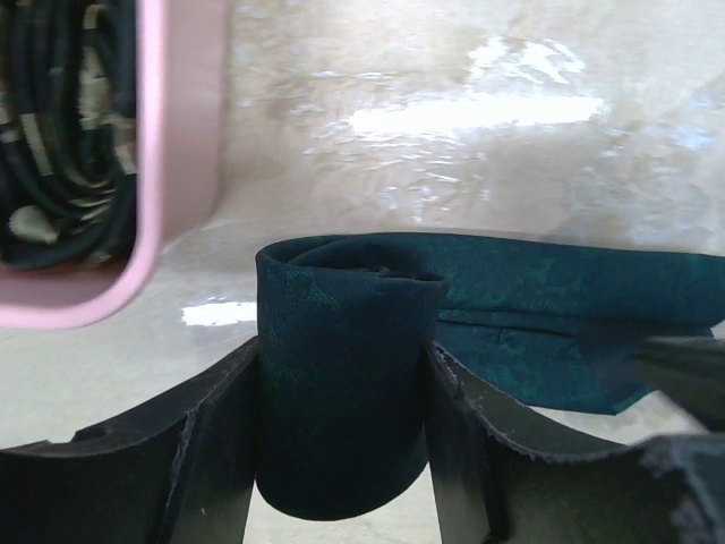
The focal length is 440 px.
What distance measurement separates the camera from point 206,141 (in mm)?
155

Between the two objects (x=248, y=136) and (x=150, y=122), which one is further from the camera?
(x=248, y=136)

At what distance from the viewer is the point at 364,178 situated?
184mm

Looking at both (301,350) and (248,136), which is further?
(248,136)

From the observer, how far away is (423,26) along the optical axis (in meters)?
0.171

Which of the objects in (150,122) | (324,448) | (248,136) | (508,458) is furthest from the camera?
(248,136)

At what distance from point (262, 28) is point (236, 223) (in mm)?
76

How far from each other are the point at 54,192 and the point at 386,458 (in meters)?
0.131

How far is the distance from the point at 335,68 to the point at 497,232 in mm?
95

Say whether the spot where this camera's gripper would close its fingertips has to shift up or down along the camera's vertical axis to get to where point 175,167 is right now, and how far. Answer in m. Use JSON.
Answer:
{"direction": "up", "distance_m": 0.052}

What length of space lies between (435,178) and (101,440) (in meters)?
0.152

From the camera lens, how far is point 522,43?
0.174 metres

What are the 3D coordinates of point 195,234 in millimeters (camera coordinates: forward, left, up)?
(185, 73, 18)

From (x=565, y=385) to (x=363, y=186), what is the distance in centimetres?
13.2

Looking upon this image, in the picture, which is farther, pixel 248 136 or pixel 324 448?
pixel 248 136

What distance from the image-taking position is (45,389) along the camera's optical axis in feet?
0.653

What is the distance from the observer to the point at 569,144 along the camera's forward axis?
185 mm

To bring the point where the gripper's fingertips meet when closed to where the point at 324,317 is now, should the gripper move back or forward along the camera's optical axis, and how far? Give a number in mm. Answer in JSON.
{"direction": "back", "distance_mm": 36}

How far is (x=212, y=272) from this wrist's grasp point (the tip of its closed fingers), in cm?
7.7

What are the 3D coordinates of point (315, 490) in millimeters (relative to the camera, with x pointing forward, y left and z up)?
(122, 15, -60)

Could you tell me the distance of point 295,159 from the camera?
180 millimetres

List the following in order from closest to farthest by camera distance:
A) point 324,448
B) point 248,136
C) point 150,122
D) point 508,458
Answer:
point 508,458, point 150,122, point 324,448, point 248,136

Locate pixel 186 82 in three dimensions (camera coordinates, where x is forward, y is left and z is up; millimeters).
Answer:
(118, 49, 52)

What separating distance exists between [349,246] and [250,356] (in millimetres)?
59

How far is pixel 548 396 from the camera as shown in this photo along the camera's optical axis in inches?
8.20

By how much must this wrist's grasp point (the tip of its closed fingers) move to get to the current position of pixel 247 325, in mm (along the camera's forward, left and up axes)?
(48, 46, 2)

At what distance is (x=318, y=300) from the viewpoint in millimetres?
112
